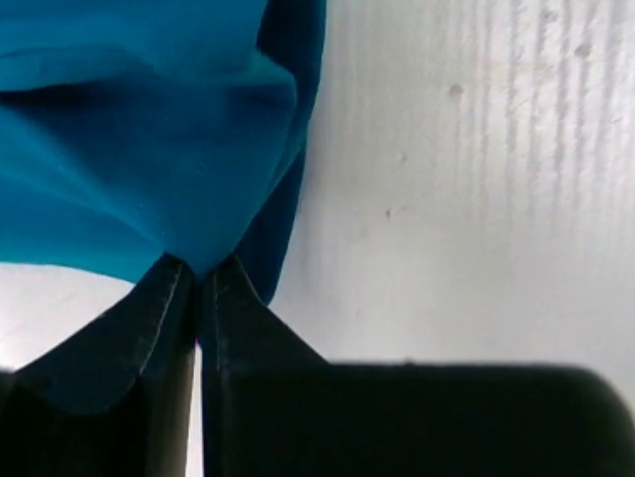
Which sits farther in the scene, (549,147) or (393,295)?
(393,295)

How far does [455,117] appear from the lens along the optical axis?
15.9 centimetres

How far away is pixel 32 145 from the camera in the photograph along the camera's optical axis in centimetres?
15.3

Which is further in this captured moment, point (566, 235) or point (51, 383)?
point (566, 235)

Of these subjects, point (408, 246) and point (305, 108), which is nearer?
point (305, 108)

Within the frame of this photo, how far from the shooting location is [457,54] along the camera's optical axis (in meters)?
0.152

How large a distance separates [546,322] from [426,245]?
0.126ft

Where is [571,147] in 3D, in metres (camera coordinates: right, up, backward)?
(0.059, 0.022, -0.161)

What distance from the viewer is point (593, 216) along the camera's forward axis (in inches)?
6.63

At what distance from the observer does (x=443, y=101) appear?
0.516 feet

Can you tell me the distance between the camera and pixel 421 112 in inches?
6.25

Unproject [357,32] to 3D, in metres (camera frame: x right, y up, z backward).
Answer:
(0.009, 0.047, -0.151)

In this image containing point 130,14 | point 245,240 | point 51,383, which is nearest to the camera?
point 51,383

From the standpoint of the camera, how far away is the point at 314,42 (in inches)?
5.87

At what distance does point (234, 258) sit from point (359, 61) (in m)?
0.057

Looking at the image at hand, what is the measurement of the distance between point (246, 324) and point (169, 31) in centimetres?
7.9

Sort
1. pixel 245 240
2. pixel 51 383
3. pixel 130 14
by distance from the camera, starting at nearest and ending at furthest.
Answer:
pixel 51 383, pixel 130 14, pixel 245 240

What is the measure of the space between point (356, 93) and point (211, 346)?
0.086 meters

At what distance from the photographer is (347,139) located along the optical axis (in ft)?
0.535

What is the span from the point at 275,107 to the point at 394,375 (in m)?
0.124

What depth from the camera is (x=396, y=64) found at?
0.154 metres

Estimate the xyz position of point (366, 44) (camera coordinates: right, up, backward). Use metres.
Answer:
(0.011, 0.045, -0.152)
